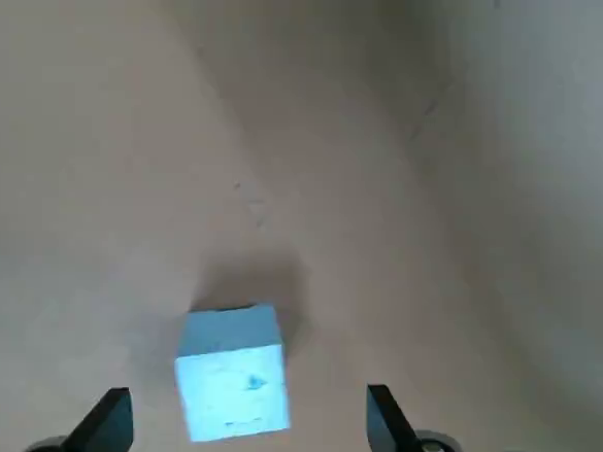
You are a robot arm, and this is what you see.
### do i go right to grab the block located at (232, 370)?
no

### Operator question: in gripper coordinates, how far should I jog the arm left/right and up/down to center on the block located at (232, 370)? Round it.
You'd move 1 inch left and 1 inch down.

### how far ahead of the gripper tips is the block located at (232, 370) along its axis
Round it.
Roughly 3 inches ahead of the tips.

